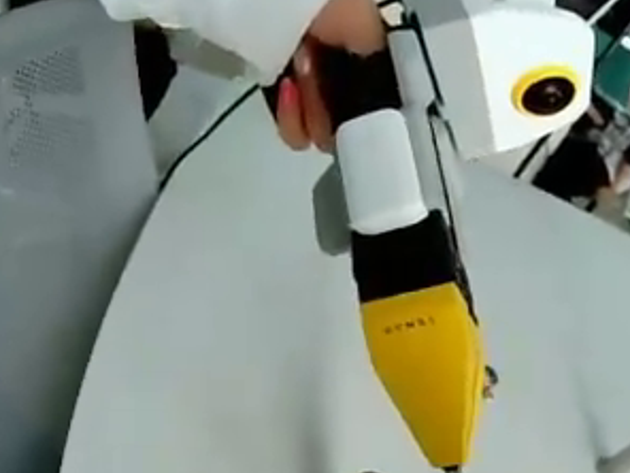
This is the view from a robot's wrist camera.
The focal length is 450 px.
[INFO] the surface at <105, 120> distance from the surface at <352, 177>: 0.251 m.
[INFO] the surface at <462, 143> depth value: 0.179 m.
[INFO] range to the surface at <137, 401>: 0.225 m.
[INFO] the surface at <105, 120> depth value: 0.296 m.
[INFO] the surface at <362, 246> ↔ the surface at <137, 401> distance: 0.176 m.
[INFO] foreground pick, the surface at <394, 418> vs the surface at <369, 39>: The surface at <369, 39>.
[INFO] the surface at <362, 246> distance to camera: 0.118 m.
